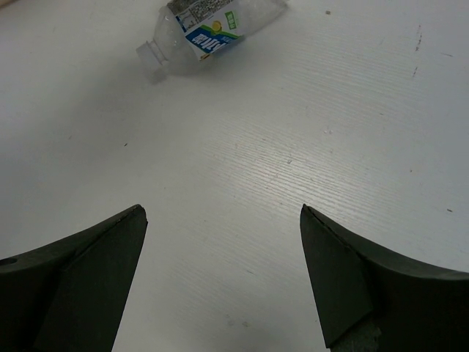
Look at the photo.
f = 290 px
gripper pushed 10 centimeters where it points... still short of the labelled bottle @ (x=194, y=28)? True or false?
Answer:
true
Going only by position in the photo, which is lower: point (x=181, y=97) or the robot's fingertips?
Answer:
the robot's fingertips
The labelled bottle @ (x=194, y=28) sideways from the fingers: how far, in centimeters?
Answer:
4.0 centimeters left
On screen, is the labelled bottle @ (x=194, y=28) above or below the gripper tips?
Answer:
above
